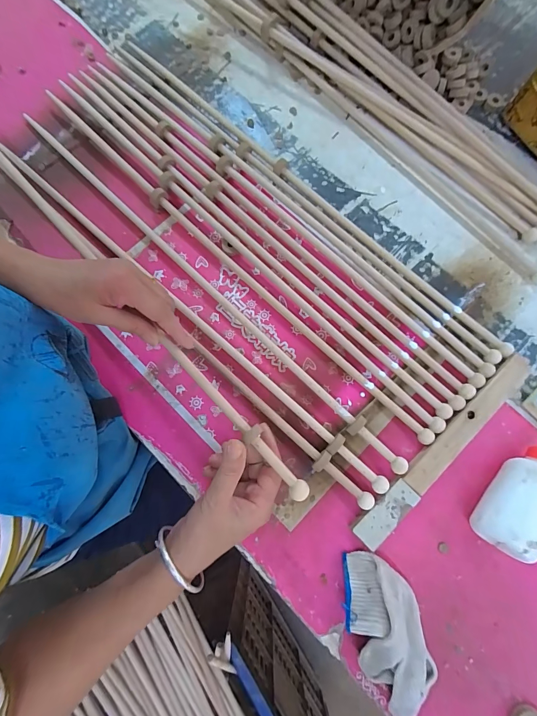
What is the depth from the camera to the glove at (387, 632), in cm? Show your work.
Edge pixels: (363, 551), (411, 715)
Real size parallel to the image plane ~ 18.0 cm
Size in pixels = sqrt((411 - 363)**2 + (715 - 551)**2) = 171 px
Focal length ~ 330 px
Depth = focal length * real size / size in pixels = 330 * 18.0 / 171 = 34.7 cm
